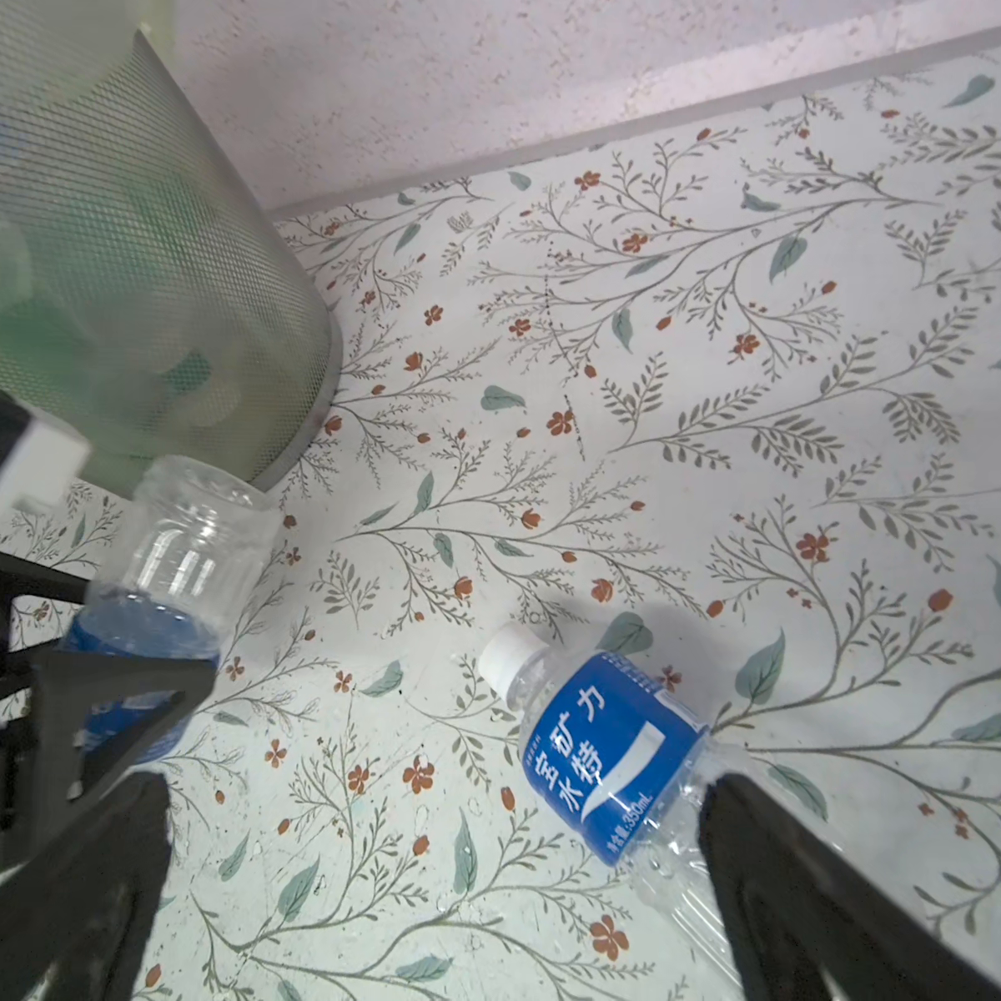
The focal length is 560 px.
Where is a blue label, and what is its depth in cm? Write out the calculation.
Pixel: (615, 735)
Endpoints: (561, 815), (654, 682)
Apparent span = √((654 - 561)² + (815 - 682)²) = 162 px
Real span ≈ 5.9 cm
Distance from the camera = focal length × real span / apparent span = 560 × 5.9 / 162 = 20.4 cm
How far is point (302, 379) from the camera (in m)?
0.40
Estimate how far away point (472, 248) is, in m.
0.44
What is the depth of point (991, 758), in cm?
21.0
